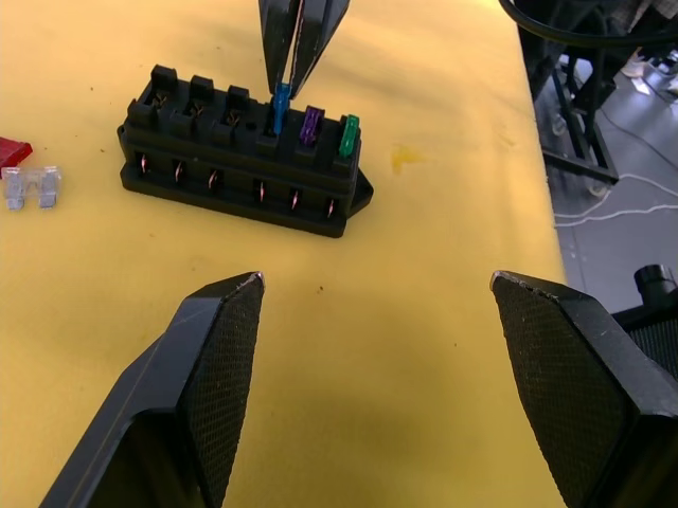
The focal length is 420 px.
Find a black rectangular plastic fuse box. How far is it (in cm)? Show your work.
Position in the image: (243, 160)
Edge pixels: (124, 122), (369, 184)
Size in the image = √((369 − 124)² + (184 − 122)²) = 253 px
True size ≈ 10.4 cm
Distance = focal length × true size / size in the image = 420 × 10.4 / 253 = 17.3 cm
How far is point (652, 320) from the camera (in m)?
0.486
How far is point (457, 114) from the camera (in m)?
0.268
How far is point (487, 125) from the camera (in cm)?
27.1
